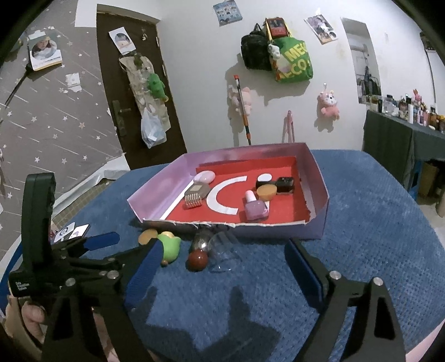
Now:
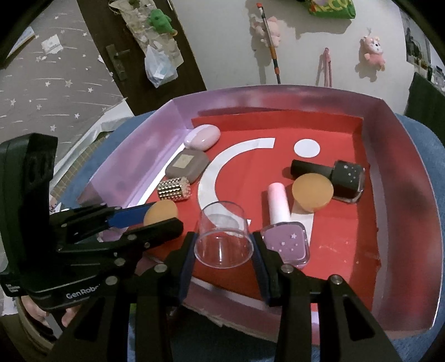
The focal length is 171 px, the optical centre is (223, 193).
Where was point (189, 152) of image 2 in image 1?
[198, 184]
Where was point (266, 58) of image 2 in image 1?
[240, 126]
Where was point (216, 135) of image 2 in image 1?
[213, 176]
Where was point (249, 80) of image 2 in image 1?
[225, 144]
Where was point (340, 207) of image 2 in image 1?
[283, 196]
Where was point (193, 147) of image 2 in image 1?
[200, 182]
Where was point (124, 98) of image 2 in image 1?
[124, 152]
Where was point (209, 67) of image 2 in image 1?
[191, 133]
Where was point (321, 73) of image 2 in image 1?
[286, 134]
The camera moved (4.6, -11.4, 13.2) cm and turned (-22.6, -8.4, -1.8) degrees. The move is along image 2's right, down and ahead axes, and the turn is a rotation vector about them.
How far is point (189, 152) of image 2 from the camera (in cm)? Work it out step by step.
Same point in image 1: (198, 184)
Lens distortion: small
Corrected for the turn = (198, 184) rotated by (22.6, 8.4, 1.8) degrees = (224, 111)
Disparity in y = 111 − 152 = -41 px
Pixels from centre = 111 − 193 = -82 px
Depth = (focal length × move down − pixels from centre × move ahead) ÷ disparity = (171 × (-11.4) − (-82) × 13.2) ÷ (-41) = (-1949.4 − (-1082.4)) ÷ (-41) = -867 ÷ (-41) = 21.1 cm
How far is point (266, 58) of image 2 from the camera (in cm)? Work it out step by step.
Same point in image 1: (240, 126)
Lens distortion: too large to triangulate
Depth ≈ 95.6 cm
